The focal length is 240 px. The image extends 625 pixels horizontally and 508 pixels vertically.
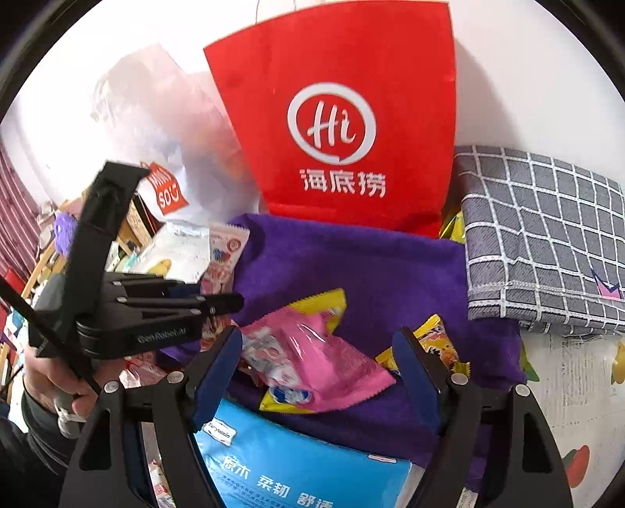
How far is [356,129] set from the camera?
187 millimetres

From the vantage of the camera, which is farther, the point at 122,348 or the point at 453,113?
the point at 453,113

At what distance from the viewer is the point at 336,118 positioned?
0.183 meters

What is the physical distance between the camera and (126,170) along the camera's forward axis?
8.8 cm

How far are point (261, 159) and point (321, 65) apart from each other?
134mm

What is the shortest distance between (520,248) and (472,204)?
71 millimetres

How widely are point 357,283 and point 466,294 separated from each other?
0.118m

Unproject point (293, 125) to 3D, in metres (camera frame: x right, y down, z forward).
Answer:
(-0.023, -0.135, 0.203)

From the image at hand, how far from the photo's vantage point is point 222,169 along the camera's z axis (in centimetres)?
28.6

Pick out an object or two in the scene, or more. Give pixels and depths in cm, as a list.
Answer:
- purple terry towel [371, 270]: 26.5 cm
- small square snack packet [313, 360]: 15.4 cm

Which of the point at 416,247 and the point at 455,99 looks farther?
the point at 416,247

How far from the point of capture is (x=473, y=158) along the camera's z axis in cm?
23.9

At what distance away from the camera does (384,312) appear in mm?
231

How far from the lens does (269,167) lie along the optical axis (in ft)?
0.850

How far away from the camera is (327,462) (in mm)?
112

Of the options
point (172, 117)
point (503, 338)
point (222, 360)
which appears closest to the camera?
point (222, 360)

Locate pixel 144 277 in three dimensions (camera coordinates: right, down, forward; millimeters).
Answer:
(-157, 10, 176)

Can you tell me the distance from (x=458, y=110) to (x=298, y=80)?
0.207m
